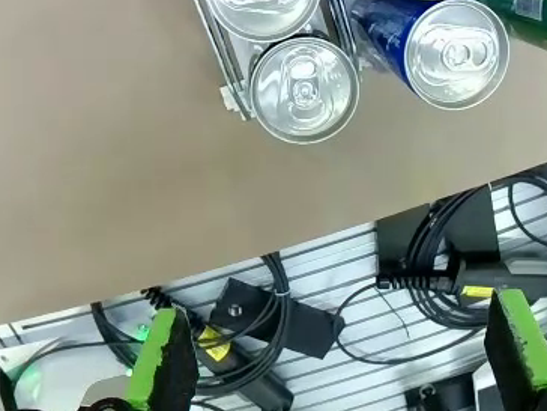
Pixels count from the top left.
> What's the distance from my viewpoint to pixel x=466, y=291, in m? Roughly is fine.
Depth: 0.59 metres.
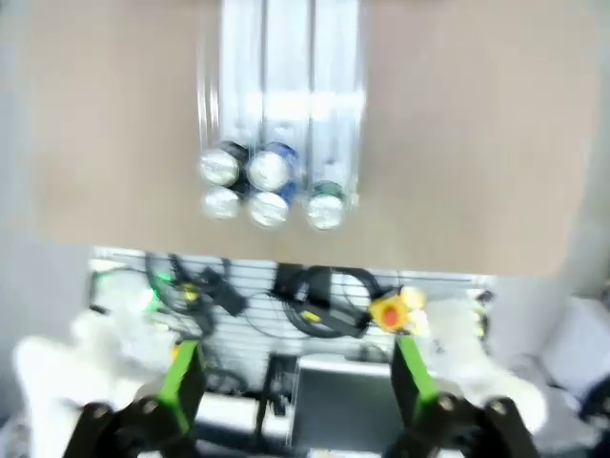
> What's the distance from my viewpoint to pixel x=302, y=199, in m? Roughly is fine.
Depth: 0.58 metres.
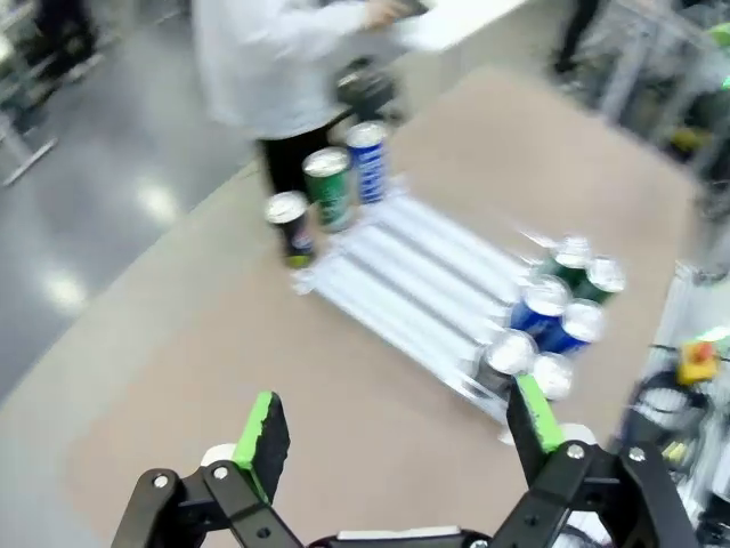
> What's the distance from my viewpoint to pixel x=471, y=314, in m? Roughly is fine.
Depth: 0.57 metres.
